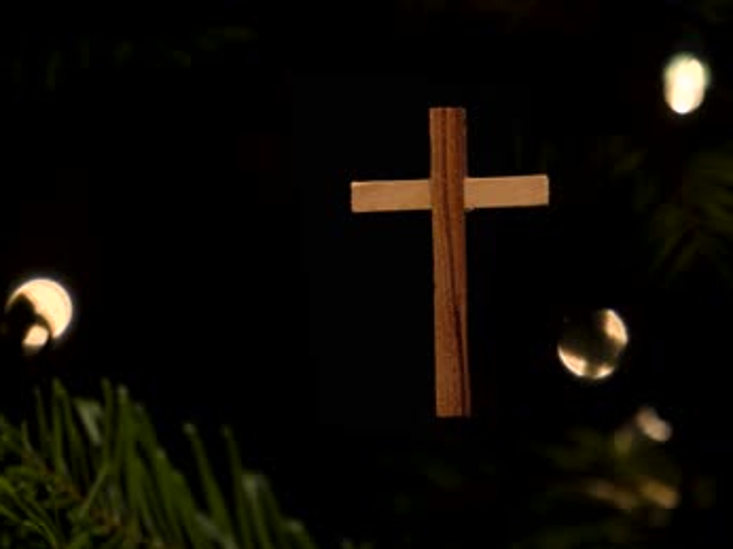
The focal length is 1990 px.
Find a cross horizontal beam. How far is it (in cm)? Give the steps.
Pixel: (473, 193)
Edge pixels: (352, 198), (547, 189)
Span in the image = sqrt((547 - 352)**2 + (198 - 189)**2) = 195 px
Real span ~ 5.1 cm
Distance = focal length * real span / span in the image = 1990 * 5.1 / 195 = 52.0 cm
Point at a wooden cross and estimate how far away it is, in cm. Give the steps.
Pixel: (450, 240)
Edge pixels: (448, 109), (450, 416)
Span in the image = sqrt((450 - 448)**2 + (416 - 109)**2) = 307 px
Real span ~ 8.0 cm
Distance = focal length * real span / span in the image = 1990 * 8.0 / 307 = 51.9 cm
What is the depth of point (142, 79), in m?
0.549
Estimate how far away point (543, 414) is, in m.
0.561
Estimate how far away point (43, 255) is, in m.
0.584
